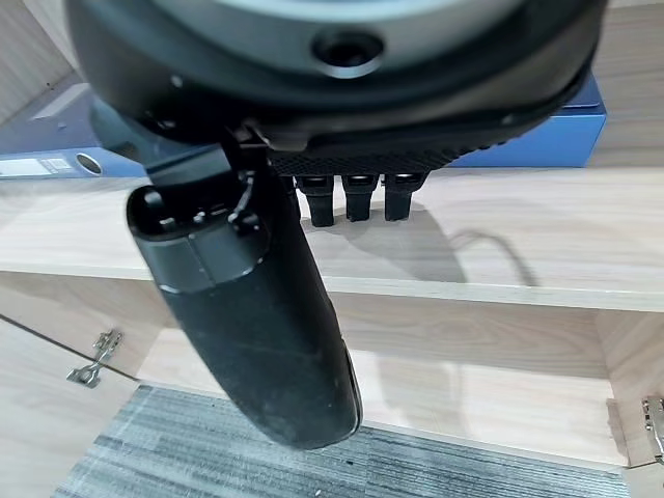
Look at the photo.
Range to the point at column 473, row 347?
Answer: 0.481 metres
Range to the point at column 453, row 285?
Answer: 0.149 metres
Range to the point at column 228, row 471?
Answer: 0.561 metres
Range to the point at column 343, row 434?
Answer: 0.094 metres
